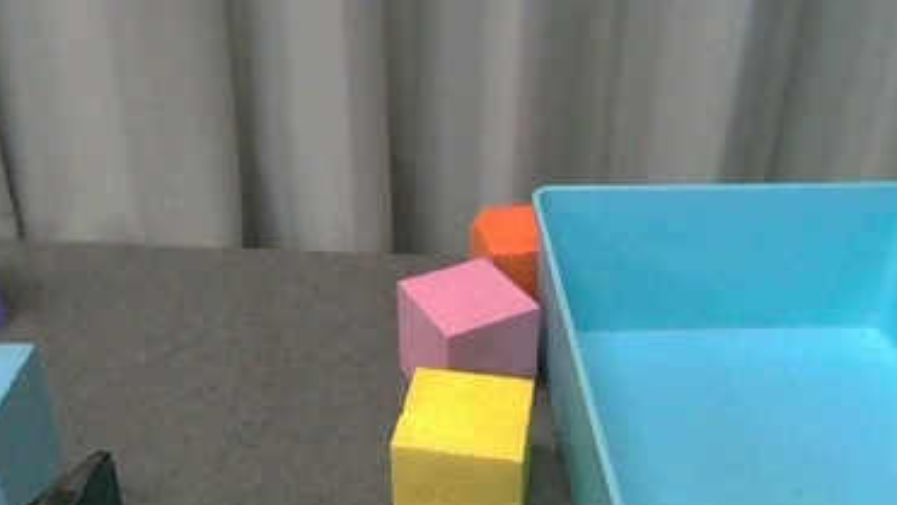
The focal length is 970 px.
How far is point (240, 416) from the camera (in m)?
0.544
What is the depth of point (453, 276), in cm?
55.2
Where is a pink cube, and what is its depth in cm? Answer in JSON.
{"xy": [467, 322], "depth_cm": 51.0}
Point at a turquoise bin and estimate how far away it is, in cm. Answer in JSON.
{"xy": [767, 349], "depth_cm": 59.6}
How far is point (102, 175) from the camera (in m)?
0.701
